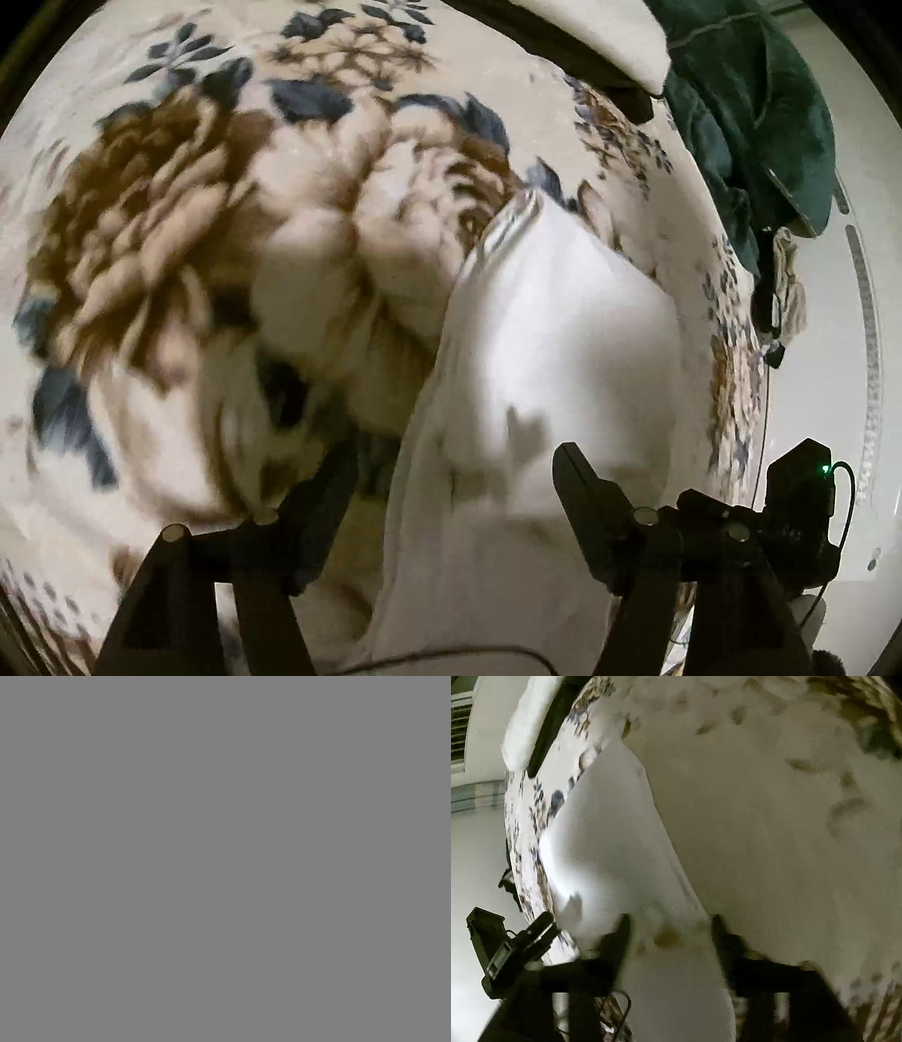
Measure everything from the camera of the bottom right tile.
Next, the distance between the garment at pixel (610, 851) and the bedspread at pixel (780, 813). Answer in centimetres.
Around 16.2 centimetres
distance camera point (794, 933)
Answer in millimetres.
Around 101 millimetres
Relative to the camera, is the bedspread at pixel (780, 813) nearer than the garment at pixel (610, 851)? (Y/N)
Y
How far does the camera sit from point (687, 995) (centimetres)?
Around 15.8 centimetres
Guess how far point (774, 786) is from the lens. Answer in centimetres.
Around 10.0 centimetres
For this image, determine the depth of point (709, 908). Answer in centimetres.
Around 13.6 centimetres
